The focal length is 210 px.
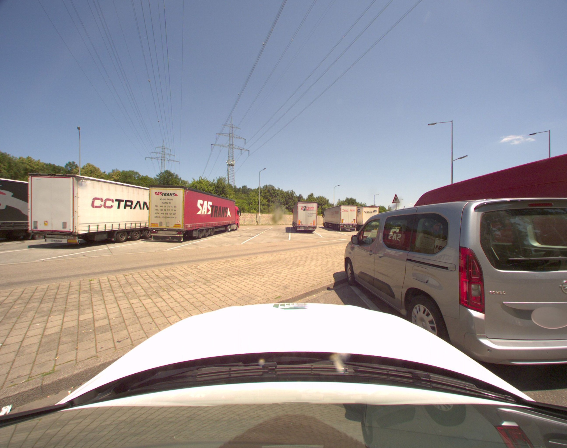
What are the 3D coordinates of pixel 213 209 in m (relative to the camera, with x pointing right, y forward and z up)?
(-7.23, 20.63, 1.24)

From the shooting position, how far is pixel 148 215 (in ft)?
56.4

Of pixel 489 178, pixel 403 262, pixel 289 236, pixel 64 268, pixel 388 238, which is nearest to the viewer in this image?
pixel 403 262

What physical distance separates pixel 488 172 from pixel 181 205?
608 inches

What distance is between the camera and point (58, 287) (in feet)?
14.8

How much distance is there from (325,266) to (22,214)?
66.6ft

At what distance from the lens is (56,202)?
37.5 feet

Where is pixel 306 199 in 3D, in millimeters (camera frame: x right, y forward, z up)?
(6359, 71475, 7665)

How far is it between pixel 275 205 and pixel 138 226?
4194 cm

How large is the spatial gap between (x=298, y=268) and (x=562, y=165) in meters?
5.48

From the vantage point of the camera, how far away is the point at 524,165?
145 inches

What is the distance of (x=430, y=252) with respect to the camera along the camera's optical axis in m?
2.41

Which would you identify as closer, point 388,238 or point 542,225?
point 542,225

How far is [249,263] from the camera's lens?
719 cm

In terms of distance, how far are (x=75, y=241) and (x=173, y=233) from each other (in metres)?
5.03

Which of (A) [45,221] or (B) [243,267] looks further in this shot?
(A) [45,221]

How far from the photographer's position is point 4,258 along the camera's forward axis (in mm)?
9304

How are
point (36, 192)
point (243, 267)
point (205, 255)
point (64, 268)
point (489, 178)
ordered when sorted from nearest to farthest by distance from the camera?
point (489, 178), point (243, 267), point (64, 268), point (205, 255), point (36, 192)

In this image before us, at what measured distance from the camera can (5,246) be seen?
1217 cm

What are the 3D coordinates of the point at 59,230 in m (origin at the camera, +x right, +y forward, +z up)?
(-12.38, 11.50, -0.44)

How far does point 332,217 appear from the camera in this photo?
37.7 m

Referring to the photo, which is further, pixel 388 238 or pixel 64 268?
pixel 64 268

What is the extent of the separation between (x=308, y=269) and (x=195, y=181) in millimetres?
43222
